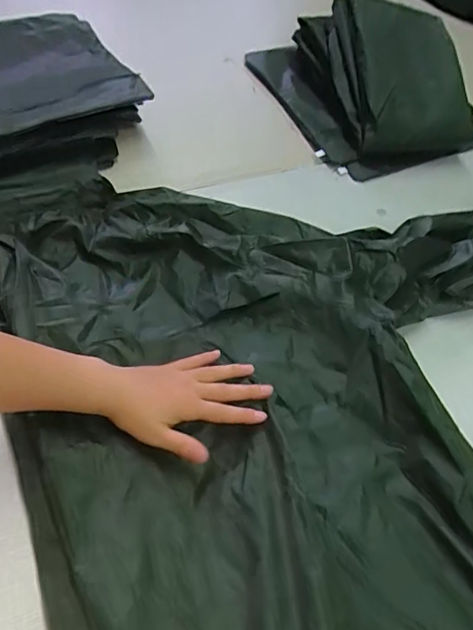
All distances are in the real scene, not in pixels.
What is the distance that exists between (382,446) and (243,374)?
0.528 ft

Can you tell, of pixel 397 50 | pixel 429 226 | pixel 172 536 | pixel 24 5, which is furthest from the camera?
pixel 24 5

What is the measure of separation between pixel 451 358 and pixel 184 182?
436 millimetres

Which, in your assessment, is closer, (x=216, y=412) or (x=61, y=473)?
(x=61, y=473)

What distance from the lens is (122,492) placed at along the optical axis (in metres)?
0.399

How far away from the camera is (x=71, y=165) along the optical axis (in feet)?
2.169

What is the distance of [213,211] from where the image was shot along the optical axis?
61.0 cm

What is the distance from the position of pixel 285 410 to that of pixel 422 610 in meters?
0.212

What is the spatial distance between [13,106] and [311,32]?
1.671 ft

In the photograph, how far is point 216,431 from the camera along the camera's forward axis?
0.461 m

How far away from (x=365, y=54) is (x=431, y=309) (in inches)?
16.31

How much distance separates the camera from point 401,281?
0.565 meters

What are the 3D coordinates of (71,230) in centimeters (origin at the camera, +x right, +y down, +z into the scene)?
(-20.4, -10.5, 57.8)

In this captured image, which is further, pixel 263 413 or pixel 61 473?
pixel 263 413

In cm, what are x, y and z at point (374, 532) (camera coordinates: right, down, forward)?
(13.0, 20.5, 43.6)

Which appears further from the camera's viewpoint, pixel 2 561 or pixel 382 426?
pixel 382 426

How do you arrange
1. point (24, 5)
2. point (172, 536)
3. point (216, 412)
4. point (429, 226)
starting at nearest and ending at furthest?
point (172, 536)
point (216, 412)
point (429, 226)
point (24, 5)

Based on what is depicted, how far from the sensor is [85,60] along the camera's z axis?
30.63 inches

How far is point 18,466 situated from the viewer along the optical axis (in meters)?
0.427

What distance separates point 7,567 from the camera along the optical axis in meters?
0.386

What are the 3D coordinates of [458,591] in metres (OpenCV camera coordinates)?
(0.198, 0.247, 0.412)

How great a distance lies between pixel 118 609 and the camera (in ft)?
1.132

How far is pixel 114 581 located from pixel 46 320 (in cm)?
26.6
